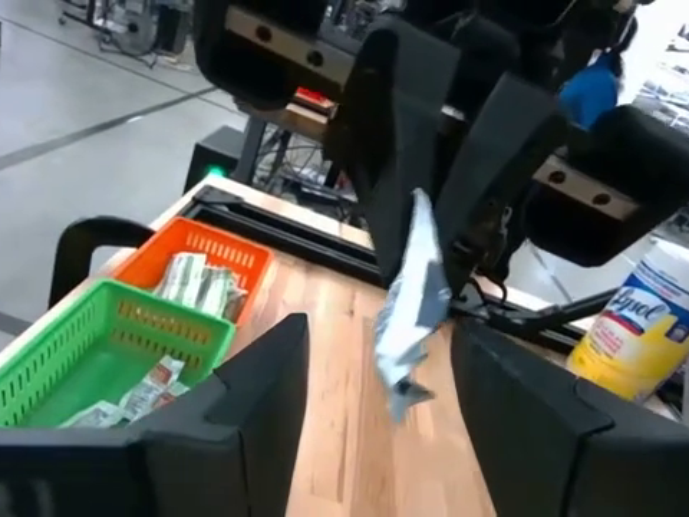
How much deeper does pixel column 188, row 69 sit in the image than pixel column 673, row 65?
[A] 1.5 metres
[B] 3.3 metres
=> [A]
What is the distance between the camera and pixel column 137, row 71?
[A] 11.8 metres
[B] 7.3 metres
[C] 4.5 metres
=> [C]
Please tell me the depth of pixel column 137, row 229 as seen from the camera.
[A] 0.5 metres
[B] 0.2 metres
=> [A]
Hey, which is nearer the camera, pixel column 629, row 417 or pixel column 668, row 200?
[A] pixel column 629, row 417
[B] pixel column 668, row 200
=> [A]
